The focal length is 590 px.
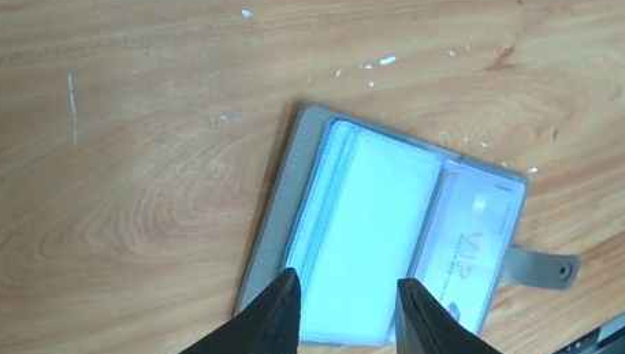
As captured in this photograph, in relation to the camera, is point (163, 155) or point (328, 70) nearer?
point (163, 155)

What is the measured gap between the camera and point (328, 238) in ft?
0.831

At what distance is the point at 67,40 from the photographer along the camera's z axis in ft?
0.648

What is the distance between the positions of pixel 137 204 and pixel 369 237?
0.102 metres

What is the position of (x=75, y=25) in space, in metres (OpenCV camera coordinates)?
(-0.076, -0.049, 0.198)

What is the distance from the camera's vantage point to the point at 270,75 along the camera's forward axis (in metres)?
0.236

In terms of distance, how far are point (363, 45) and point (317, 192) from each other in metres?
0.066

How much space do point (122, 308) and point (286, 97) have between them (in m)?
0.104

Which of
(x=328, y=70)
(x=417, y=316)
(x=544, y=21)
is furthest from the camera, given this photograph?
(x=544, y=21)

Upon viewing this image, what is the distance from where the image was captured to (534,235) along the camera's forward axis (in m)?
0.347

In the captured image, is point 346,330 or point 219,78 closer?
point 219,78

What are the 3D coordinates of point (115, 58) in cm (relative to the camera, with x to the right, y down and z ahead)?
(-6.6, -4.0, 20.6)

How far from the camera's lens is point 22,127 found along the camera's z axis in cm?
19.6

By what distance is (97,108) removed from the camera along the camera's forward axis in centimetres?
20.6

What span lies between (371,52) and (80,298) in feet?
0.502

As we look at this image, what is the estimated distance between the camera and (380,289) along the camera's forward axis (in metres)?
0.276

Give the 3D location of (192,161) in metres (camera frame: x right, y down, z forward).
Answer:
(-0.045, -0.005, 0.228)

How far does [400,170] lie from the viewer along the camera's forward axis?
264mm

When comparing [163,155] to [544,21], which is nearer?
[163,155]

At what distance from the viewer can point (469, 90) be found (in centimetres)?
29.4

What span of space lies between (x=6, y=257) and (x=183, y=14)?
10.2 centimetres

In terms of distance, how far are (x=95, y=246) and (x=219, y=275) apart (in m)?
0.051

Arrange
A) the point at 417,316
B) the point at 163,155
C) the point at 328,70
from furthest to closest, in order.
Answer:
the point at 328,70 → the point at 163,155 → the point at 417,316
